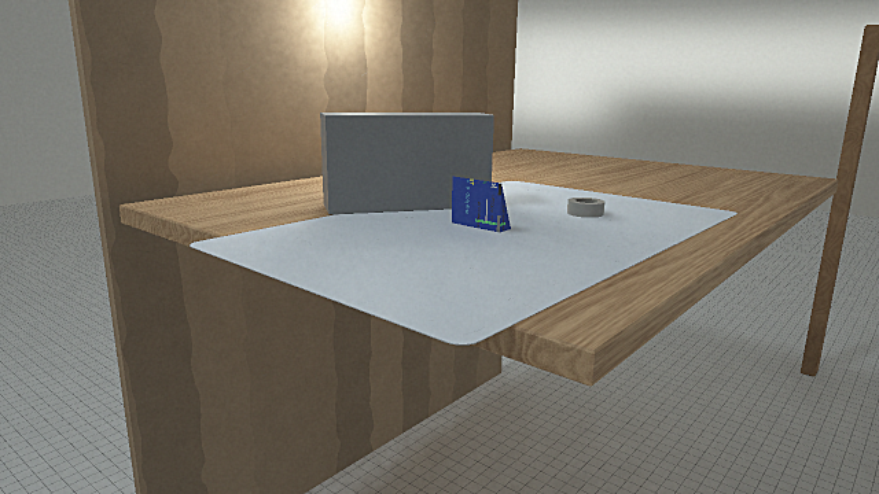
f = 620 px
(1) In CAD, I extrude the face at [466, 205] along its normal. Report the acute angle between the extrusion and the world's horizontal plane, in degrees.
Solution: 0 degrees
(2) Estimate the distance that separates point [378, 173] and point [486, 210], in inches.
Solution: 6.9 inches
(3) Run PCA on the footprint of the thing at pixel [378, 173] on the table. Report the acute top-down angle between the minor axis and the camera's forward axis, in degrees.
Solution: 16 degrees
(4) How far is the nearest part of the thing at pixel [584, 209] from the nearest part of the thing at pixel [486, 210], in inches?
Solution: 5.1 inches
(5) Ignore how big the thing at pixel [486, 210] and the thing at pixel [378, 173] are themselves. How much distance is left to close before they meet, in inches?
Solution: 2.7 inches
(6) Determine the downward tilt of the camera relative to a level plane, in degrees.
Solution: 15 degrees
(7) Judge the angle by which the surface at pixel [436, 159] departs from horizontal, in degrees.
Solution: 90 degrees
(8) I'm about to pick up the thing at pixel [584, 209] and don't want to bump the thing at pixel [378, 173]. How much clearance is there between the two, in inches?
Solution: 4.4 inches
